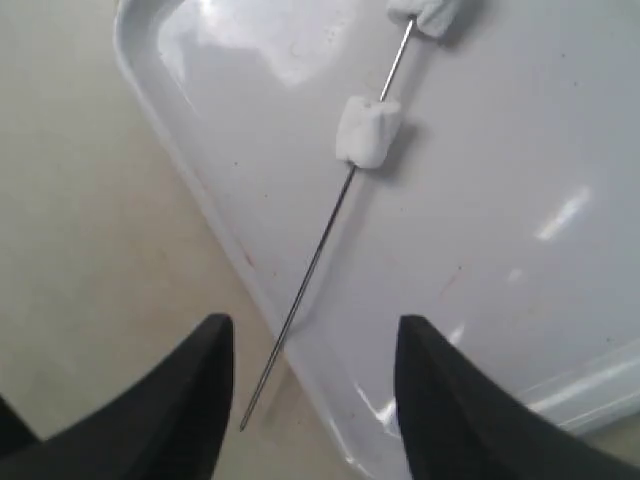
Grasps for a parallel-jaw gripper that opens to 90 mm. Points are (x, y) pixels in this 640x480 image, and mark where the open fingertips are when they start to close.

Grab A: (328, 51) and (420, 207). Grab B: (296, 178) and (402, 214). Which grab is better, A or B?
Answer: A

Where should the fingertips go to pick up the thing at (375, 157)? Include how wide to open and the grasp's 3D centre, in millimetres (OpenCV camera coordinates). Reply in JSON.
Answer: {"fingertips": [[321, 113], [419, 155]], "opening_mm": 45, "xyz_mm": [21, -36, 206]}

